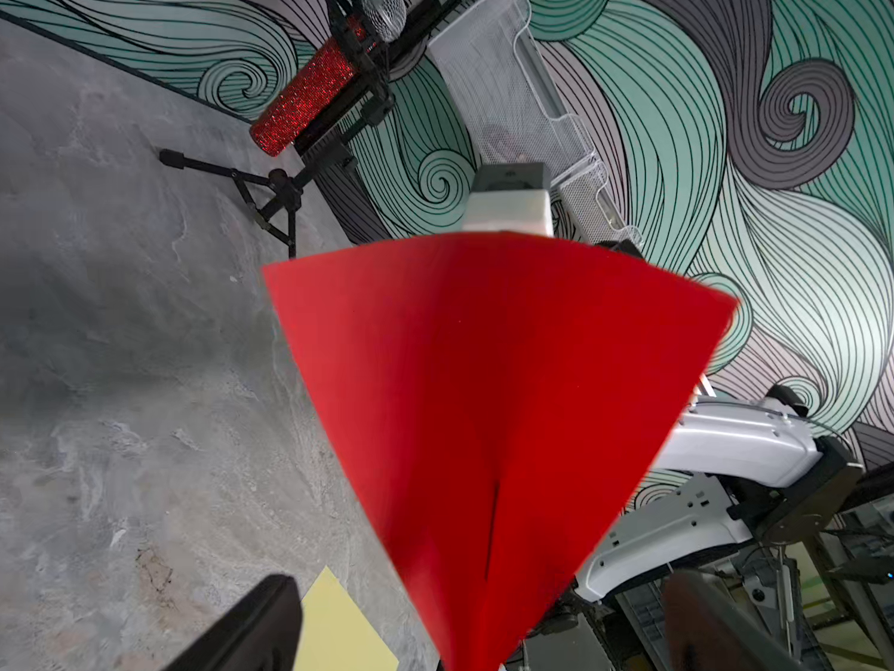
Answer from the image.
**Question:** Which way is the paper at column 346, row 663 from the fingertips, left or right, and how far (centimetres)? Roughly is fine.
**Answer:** My estimate is 12 cm to the left.

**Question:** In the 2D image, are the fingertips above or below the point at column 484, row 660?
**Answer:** The fingertips appear above the point at column 484, row 660 in the 2D image.

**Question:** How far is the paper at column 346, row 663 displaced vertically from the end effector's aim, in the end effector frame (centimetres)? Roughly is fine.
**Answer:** About 29 cm down.

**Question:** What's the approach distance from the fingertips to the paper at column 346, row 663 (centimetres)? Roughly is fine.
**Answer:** Estimated 14 cm.

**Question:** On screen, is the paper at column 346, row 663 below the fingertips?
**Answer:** Yes.

